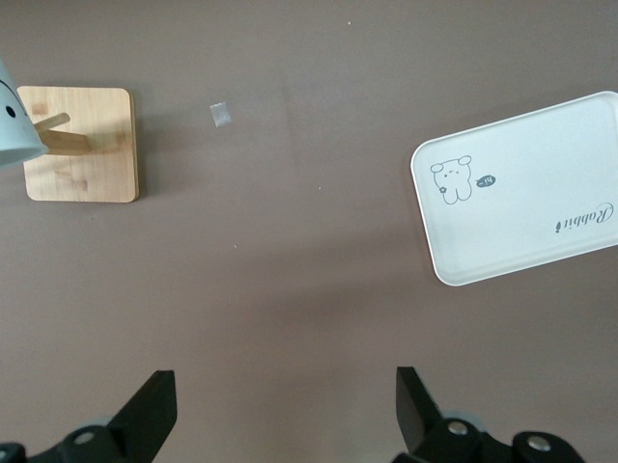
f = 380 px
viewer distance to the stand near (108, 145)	0.53 metres
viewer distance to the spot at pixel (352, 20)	0.51 metres
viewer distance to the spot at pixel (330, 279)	0.57 metres
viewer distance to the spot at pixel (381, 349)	0.59 metres
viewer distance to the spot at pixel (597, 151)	0.53 metres
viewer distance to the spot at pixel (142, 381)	0.60 metres
